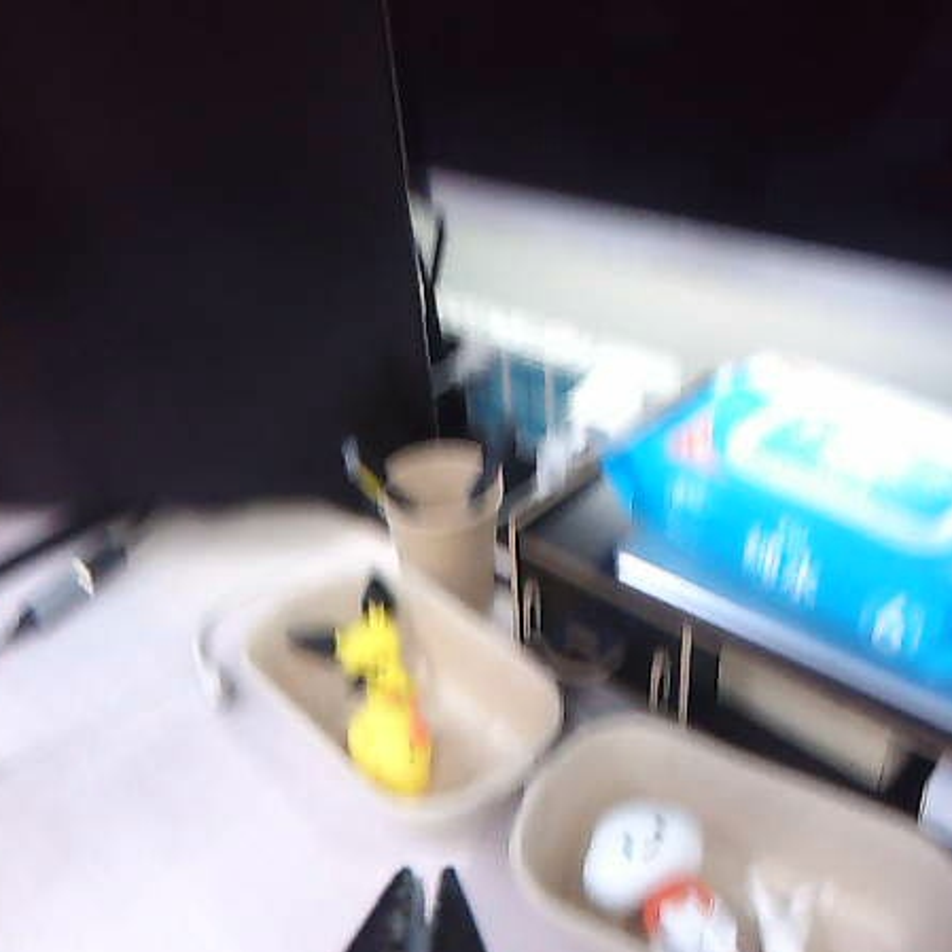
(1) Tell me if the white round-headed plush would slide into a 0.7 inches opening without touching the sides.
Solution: Nope.
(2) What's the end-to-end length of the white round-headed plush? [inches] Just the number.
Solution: 2.3
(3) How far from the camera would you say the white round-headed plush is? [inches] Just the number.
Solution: 17.0
